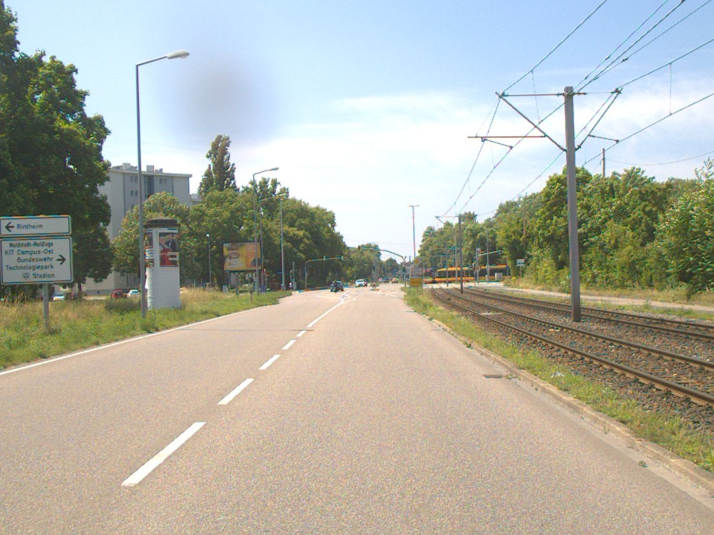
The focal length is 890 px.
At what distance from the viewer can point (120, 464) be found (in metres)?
7.42

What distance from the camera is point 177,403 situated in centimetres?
1110

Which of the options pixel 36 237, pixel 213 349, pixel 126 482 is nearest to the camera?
pixel 126 482

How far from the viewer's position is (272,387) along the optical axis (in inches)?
509

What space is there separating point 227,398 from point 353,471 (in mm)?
4774

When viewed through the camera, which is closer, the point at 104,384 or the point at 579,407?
the point at 579,407

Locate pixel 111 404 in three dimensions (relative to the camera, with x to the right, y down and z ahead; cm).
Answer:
(-302, 162, 1105)

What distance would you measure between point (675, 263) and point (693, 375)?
39.0 metres

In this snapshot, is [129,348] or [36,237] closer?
[129,348]

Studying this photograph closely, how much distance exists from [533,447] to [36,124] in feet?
123

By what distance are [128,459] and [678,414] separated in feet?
17.8

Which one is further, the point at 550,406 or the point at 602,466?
the point at 550,406

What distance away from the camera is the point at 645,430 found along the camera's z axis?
853cm

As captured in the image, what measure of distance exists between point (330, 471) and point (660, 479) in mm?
2616

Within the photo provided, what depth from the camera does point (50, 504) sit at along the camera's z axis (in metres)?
6.09

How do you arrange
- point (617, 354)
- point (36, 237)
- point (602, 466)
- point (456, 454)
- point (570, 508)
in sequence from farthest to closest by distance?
point (36, 237), point (617, 354), point (456, 454), point (602, 466), point (570, 508)

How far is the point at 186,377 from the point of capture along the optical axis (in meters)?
14.2

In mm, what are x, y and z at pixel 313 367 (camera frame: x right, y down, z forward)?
(-764, 1686, 15668)

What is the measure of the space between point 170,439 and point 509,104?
22747mm

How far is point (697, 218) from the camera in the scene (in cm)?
4459

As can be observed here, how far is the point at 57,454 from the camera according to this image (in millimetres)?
7931

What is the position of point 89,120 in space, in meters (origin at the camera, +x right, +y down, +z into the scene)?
(-13.80, -7.22, 46.53)

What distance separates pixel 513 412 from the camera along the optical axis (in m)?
10.6
